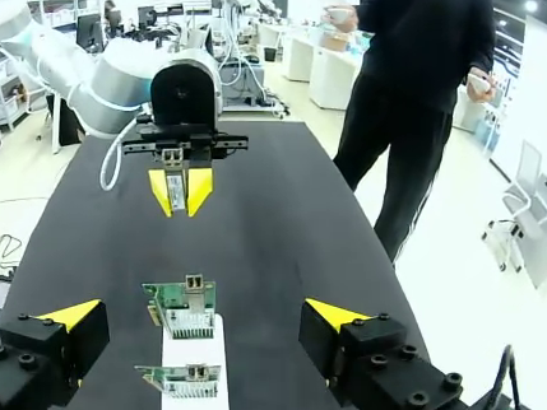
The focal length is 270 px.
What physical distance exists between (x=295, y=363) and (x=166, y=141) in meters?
0.31

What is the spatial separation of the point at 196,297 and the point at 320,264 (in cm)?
25.6

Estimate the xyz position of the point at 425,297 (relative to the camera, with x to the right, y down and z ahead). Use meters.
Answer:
(0.890, 0.499, 1.295)

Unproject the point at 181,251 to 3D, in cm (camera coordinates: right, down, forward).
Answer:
(-14.6, 7.6, 41.3)

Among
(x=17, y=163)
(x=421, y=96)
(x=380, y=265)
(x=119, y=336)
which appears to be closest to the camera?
(x=119, y=336)

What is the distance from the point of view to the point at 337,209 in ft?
1.76

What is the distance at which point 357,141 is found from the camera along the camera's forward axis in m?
1.04

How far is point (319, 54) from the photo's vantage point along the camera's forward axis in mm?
2784

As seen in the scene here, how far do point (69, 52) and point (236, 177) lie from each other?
449 mm

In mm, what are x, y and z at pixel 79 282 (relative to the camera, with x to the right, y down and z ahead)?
(-297, 124, 330)

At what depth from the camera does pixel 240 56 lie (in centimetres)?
228.1

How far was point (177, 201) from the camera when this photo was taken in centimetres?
22.6

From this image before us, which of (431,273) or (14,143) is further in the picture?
(14,143)

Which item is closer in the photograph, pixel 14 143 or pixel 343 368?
pixel 343 368

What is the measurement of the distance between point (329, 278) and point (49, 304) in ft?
1.47

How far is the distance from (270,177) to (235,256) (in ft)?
0.74

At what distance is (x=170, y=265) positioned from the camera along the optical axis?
389 millimetres

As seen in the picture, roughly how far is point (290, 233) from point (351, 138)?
723 mm

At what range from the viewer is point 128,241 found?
1.338 ft

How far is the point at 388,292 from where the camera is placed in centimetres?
40.5

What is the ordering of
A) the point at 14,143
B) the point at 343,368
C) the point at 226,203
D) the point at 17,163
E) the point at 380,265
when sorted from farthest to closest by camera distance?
1. the point at 14,143
2. the point at 17,163
3. the point at 226,203
4. the point at 380,265
5. the point at 343,368

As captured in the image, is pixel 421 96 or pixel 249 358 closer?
pixel 249 358

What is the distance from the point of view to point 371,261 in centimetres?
44.9
